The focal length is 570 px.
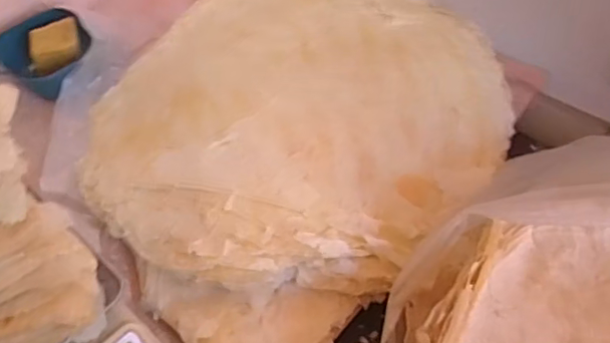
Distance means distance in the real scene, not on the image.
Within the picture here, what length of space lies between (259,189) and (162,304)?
0.517ft

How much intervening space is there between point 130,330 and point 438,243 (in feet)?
0.978

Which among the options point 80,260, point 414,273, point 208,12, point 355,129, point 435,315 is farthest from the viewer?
point 208,12

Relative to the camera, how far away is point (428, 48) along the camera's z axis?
759 millimetres

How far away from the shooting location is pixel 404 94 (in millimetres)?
716

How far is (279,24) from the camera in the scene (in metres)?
0.800

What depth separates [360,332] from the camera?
645 mm

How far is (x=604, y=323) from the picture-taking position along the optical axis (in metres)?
0.555

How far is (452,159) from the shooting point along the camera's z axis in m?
0.703

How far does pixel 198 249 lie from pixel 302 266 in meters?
0.106

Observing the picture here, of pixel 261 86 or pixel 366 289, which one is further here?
pixel 261 86

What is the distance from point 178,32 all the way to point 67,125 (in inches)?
8.49

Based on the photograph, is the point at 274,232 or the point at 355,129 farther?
the point at 355,129

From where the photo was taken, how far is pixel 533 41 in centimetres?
86.3

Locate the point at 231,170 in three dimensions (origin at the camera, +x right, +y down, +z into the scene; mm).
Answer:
(-82, -1, 627)

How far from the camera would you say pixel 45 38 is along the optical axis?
78.7cm

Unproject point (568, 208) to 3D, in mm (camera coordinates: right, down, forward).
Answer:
(233, 32, 532)

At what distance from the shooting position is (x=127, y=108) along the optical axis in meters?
0.756

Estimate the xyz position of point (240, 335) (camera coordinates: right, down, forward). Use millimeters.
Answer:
(-64, 159, 557)

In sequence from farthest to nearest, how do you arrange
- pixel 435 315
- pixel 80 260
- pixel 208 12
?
pixel 208 12
pixel 435 315
pixel 80 260

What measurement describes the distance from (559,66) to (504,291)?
16.97 inches

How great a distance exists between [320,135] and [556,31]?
1.360ft

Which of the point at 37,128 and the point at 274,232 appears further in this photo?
the point at 37,128
